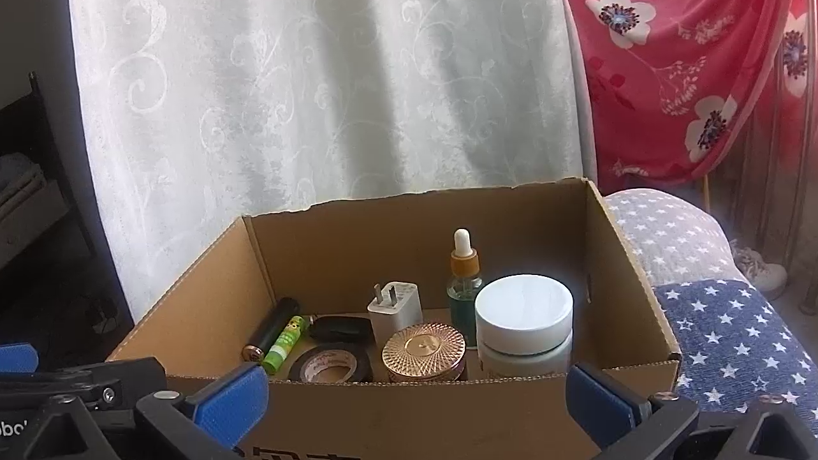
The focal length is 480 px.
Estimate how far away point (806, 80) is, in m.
0.833
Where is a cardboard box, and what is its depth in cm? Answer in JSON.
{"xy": [422, 444], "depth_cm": 21.6}
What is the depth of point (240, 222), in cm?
40.6
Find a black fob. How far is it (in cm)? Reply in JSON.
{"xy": [340, 326], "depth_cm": 41.2}
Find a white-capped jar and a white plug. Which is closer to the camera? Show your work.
White-capped jar: pixel (523, 321), depth ~ 22.7 cm
White plug: pixel (394, 306), depth ~ 36.2 cm
Comparison: 22.7 < 36.2
Closer to the camera: white-capped jar
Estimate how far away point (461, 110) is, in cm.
109.9
